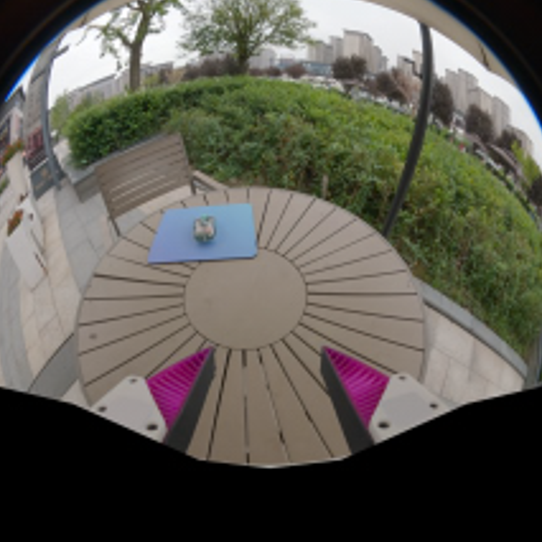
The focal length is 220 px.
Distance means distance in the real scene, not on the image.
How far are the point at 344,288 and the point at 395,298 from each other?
12.5 cm

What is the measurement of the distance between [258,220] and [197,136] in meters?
2.253

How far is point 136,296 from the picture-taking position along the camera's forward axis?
40.9 cm

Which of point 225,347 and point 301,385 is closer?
point 301,385

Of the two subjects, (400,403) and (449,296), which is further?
(449,296)

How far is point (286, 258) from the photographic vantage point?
50.1 cm

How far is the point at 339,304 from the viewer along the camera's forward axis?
0.427 m

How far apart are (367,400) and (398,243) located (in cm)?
175.1

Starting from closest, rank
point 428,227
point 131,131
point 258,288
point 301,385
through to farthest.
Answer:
point 301,385
point 258,288
point 428,227
point 131,131

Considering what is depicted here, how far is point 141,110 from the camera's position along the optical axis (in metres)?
2.115

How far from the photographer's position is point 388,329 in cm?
39.0

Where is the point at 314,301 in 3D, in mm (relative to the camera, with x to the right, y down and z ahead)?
(85, 60, 430)

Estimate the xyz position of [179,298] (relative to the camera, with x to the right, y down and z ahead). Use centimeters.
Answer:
(-18.2, 5.6, 41.5)

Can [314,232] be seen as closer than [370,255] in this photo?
No

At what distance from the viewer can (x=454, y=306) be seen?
4.370ft

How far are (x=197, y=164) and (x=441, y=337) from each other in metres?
2.949

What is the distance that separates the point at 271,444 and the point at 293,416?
60mm

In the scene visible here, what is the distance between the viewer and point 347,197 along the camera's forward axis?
5.328 ft

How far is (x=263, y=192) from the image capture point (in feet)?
2.241

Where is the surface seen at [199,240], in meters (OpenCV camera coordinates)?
(-0.169, -0.072, 0.509)

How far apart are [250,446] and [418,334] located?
1.266 feet

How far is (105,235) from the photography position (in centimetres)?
69.6

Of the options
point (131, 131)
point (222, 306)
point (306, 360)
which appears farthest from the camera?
point (131, 131)
